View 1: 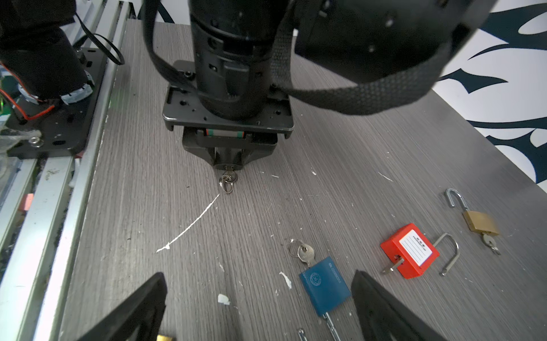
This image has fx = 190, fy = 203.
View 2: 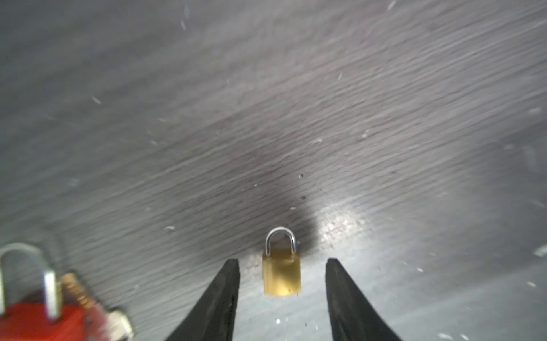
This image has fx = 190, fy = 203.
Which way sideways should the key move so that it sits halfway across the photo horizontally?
right
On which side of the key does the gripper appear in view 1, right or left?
left
